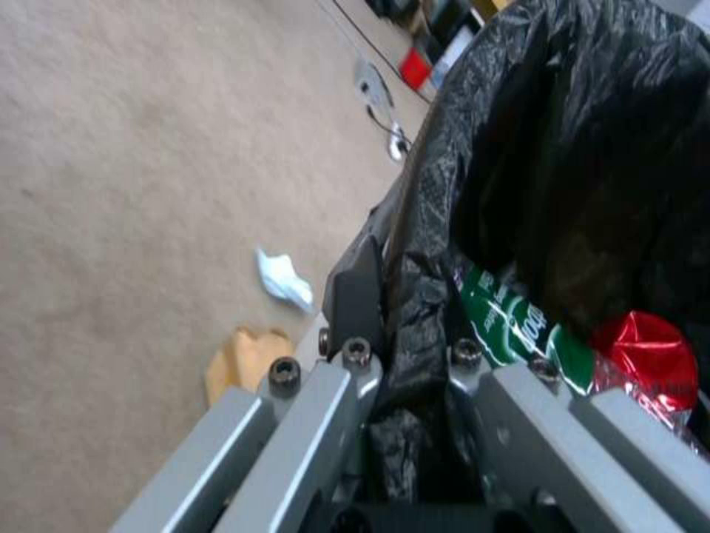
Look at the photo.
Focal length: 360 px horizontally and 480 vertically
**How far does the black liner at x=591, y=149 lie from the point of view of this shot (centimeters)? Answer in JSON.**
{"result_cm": 17.4}

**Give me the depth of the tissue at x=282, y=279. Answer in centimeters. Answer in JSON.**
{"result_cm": 66.7}

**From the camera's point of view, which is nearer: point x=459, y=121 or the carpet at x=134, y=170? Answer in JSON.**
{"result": "point x=459, y=121"}

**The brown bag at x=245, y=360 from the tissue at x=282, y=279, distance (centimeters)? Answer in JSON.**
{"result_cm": 20.6}

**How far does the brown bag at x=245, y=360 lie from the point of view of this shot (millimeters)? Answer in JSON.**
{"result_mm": 475}

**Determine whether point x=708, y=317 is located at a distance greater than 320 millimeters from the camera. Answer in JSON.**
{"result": false}

